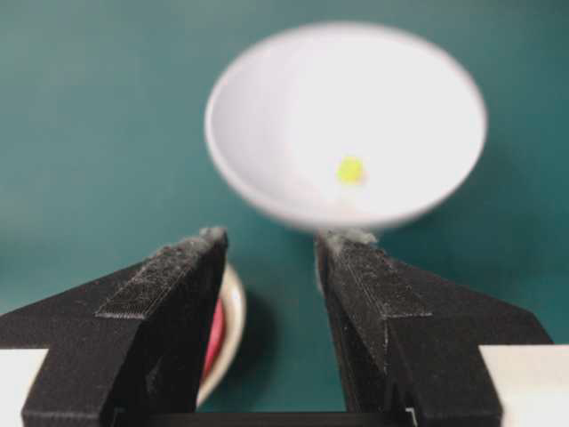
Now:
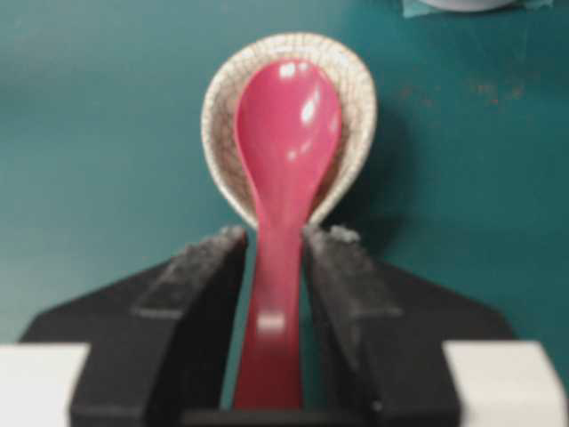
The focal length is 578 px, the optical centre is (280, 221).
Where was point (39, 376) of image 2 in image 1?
on the gripper
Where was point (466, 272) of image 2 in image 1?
out of view
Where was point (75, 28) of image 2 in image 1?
[46, 214]
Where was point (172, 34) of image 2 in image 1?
[119, 229]
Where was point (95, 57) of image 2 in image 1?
[59, 244]
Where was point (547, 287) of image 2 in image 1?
out of view
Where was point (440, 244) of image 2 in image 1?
out of view
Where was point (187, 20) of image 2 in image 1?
[132, 217]
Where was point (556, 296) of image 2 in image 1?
out of view
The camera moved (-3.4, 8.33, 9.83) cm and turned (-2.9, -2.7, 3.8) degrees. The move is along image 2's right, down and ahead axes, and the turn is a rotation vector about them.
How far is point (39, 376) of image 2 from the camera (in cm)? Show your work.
Match in image 1: it moves with the camera, so can't triangulate
Estimated depth ≈ 7.5 cm
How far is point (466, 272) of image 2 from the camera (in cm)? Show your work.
Match in image 1: out of view, so can't triangulate
Estimated depth ≈ 19.4 cm
